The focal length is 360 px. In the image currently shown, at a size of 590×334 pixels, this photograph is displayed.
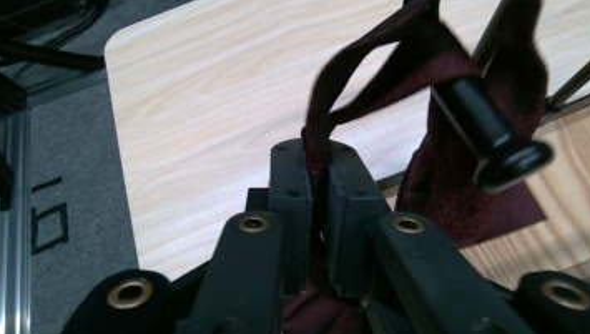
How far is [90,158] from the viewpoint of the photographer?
3.447 feet

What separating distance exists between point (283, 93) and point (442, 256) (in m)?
0.252

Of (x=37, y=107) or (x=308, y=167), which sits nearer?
(x=308, y=167)

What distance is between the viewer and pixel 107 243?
0.937 meters

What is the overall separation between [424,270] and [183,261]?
226 mm

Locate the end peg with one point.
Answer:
(492, 128)

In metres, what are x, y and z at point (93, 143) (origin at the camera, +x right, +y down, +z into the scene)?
(-0.607, -0.070, 1.070)

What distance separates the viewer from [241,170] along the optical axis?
27.9cm

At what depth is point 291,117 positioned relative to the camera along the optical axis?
29.2cm

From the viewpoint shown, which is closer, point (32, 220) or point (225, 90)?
point (225, 90)

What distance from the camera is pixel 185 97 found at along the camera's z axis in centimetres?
31.5

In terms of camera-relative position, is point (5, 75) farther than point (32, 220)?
Yes

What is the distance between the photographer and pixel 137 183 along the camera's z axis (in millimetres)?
288

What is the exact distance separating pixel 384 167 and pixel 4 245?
1.151 m

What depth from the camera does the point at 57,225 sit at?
980 mm

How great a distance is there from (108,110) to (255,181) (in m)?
1.015

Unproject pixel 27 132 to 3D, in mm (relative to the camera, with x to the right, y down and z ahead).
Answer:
(-857, -112, 1125)

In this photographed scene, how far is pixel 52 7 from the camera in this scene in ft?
3.977
